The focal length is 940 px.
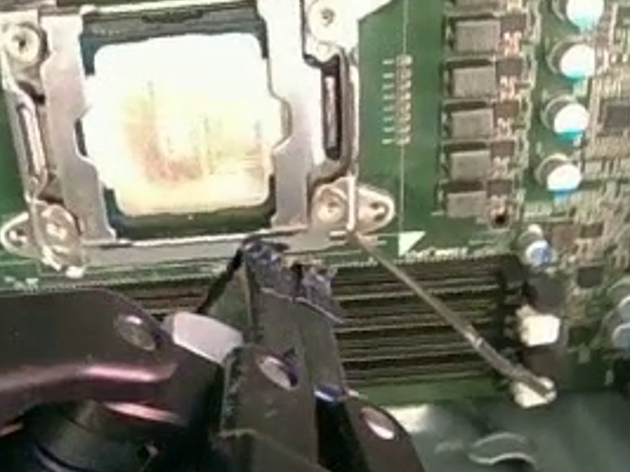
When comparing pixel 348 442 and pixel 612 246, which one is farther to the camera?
pixel 612 246

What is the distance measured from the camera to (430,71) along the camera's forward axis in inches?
9.18

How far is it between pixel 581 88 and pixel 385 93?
4.7cm

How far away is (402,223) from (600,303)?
61 mm

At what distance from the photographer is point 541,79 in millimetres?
236

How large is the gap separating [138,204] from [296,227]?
4.0 centimetres

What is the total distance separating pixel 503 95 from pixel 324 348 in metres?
0.115

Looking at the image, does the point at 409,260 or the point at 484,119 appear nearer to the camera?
the point at 484,119

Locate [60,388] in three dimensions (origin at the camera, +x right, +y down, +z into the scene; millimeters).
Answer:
(-27, 16, 95)

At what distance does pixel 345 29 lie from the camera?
22.1cm

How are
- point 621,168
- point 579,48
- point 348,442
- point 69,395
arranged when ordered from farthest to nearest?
point 621,168 > point 579,48 > point 348,442 > point 69,395

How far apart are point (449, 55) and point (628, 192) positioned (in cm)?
6.1

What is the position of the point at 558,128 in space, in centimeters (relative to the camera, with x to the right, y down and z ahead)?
(5.6, -2.4, 23.3)

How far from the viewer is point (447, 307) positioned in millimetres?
258

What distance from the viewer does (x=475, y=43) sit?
225mm

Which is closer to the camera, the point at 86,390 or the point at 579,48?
the point at 86,390

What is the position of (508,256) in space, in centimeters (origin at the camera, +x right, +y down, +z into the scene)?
(5.0, 0.6, 25.6)

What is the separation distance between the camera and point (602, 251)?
25.9 centimetres

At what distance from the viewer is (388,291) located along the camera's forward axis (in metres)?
0.257

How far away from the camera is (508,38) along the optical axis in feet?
0.757

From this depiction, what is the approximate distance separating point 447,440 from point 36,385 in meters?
0.194

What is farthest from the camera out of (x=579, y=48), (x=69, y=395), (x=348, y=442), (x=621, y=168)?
(x=621, y=168)

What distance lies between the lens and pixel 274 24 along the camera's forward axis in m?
0.218
